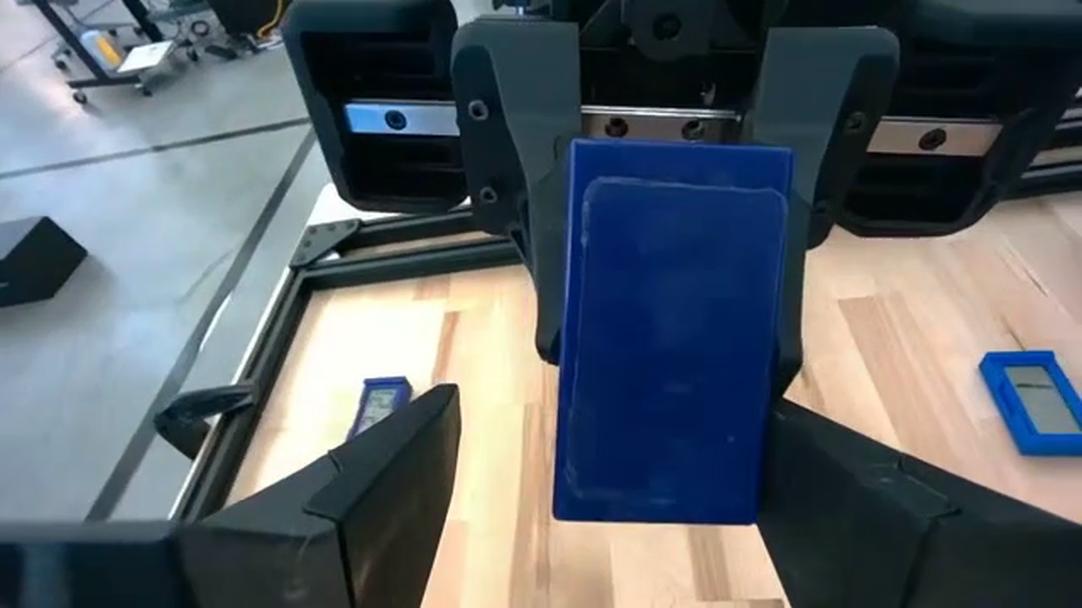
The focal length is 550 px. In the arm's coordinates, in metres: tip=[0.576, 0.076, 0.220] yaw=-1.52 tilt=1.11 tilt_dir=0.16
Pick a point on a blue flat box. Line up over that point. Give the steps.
Blue flat box: pixel (673, 330)
Where the gripper would land: (596, 404)
Error right in the picture ~ 0.016 m
Error up in the picture ~ -0.008 m (as if seen from straight overhead; perspective puts the point's pixel above the landing spot)
Picture right, in the arm's axes = (cos(yaw), sin(yaw)) = (cos(-1.52), sin(-1.52)) = (0.051, -0.999)
Picture up, in the arm's axes = (-sin(yaw), cos(yaw)) = (0.999, 0.051)
Move = error right * picture right + error up * picture up = 0.016 * (0.051, -0.999) + (-0.008) * (0.999, 0.051) = (-0.007, -0.016) m
Target = tip + move = (0.576, 0.076) + (-0.007, -0.016) = (0.569, 0.060) m
Distance to move = sqrt((-0.007)**2 + (-0.016)**2) = 0.017 m
Lined up to begin with (within 0.02 m)? 0.017 < 0.02, so yes
